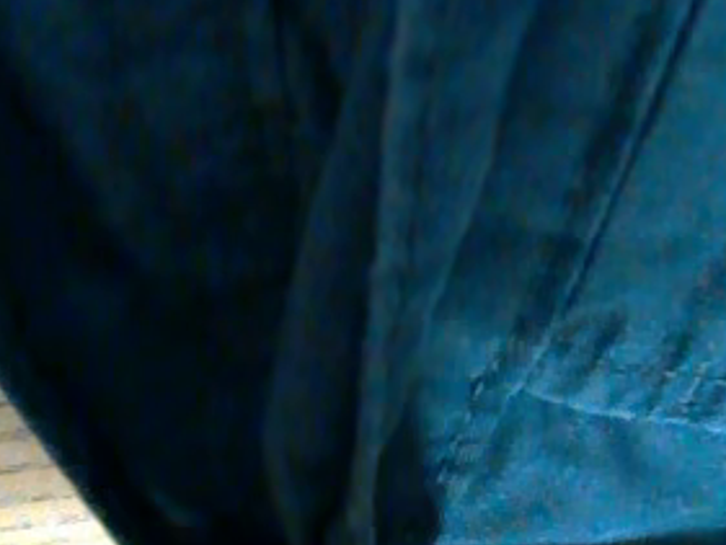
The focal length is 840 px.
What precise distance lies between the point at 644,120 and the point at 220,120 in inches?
1.66

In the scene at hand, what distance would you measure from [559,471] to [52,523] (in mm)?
60

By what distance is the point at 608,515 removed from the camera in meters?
0.105

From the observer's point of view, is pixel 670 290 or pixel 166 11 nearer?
pixel 166 11

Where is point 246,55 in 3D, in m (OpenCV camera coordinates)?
(-0.010, -0.019, 0.075)

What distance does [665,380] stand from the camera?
96mm

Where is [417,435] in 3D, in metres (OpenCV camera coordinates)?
(0.006, 0.018, 0.094)

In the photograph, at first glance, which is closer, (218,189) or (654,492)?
(218,189)

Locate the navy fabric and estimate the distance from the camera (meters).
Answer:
(357, 471), 0.091 meters

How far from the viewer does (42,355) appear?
85mm

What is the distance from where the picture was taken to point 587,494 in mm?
103

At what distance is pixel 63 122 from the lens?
3.01 inches

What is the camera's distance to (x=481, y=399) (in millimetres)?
94

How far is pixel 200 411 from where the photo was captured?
9.0 cm

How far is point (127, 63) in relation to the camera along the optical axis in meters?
0.075

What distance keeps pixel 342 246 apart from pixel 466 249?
14 mm
